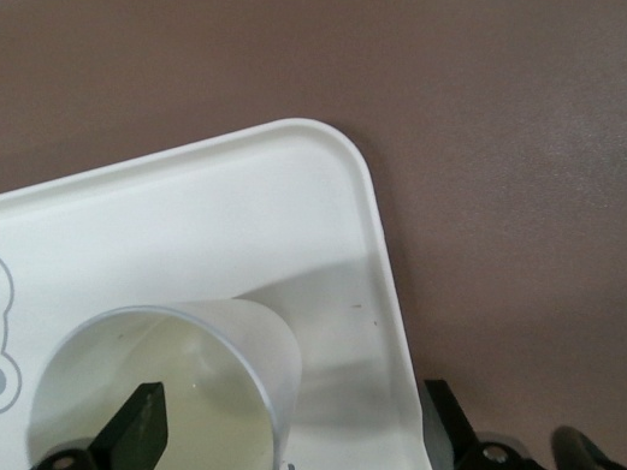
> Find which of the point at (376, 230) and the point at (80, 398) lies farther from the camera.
The point at (376, 230).
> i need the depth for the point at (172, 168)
Roughly 9 in.
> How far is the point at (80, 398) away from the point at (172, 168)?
Roughly 4 in.
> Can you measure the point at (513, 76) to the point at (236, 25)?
Roughly 5 in.
